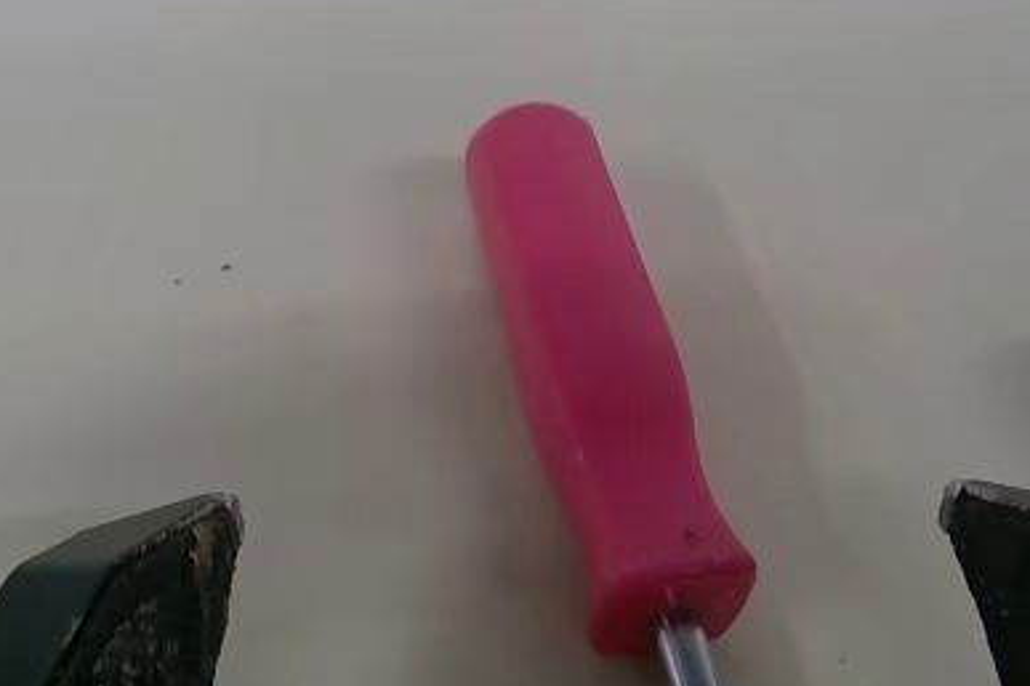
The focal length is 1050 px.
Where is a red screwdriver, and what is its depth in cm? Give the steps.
Position in the image: (608, 402)
Endpoints: (592, 605), (751, 559)
Size in the image = sqrt((751 - 592)^2 + (605 - 559)^2) = 166 px
Physical size: about 1.9 cm
Depth = focal length * physical size / size in the image = 1050 * 1.9 / 166 = 12.0 cm
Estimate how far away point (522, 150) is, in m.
0.158
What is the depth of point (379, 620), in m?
0.122
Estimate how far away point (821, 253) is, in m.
0.168
